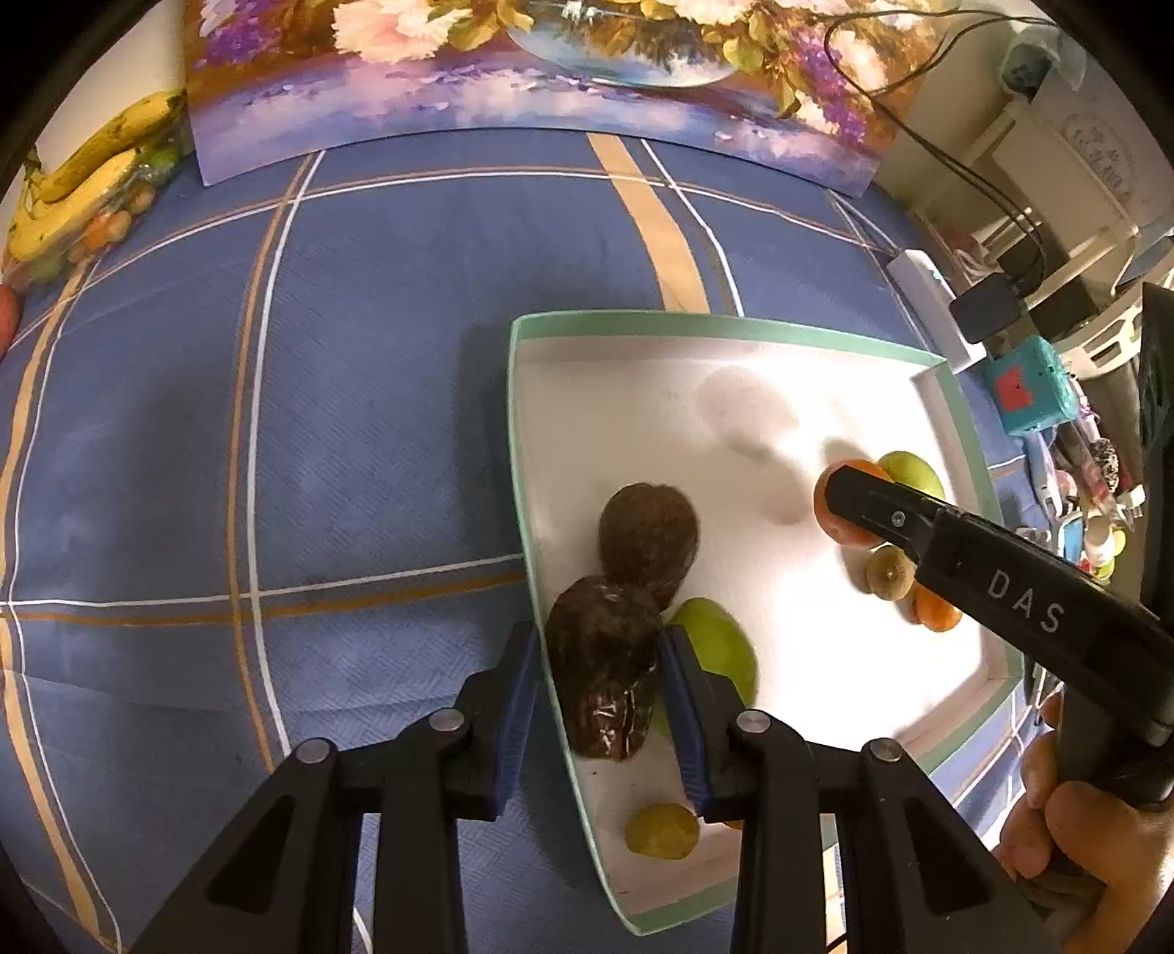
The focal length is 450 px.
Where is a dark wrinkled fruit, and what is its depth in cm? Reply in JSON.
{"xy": [650, 534], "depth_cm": 14.1}
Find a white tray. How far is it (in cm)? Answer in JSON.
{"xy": [735, 412], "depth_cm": 19.7}
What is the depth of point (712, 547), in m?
0.177
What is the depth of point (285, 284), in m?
0.158
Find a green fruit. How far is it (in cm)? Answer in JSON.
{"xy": [907, 468], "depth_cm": 17.7}
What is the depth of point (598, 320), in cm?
16.1
